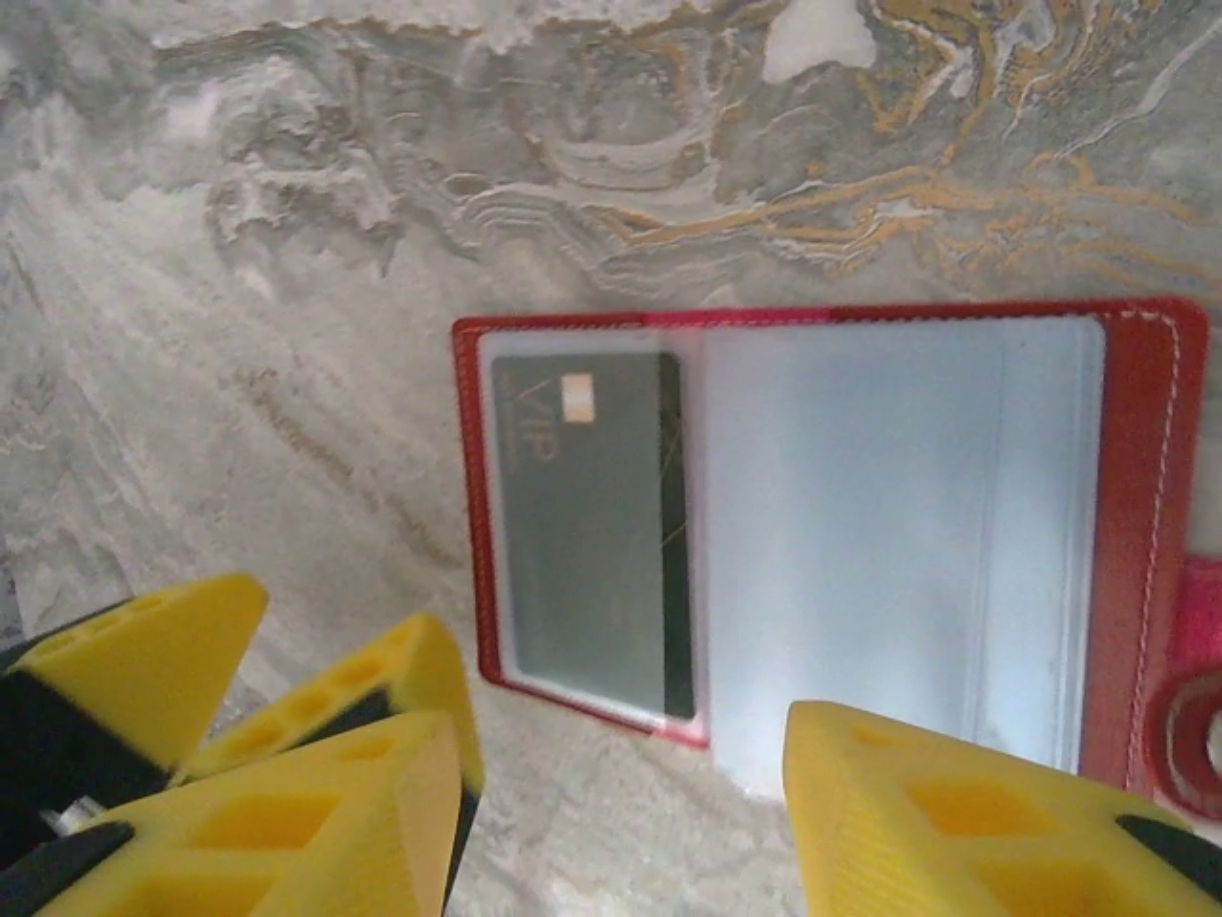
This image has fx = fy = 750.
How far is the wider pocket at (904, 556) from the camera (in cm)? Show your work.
Real span ≈ 7.4 cm
Edges: (703, 561), (1091, 553)
Span in the image = √((1091 - 703)² + (561 - 553)²) = 388 px
Distance = focal length · real span / span in the image = 750 · 7.4 / 388 = 14.3 cm
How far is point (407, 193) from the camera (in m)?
0.207
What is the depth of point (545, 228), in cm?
18.2
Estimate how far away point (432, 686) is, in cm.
15.6
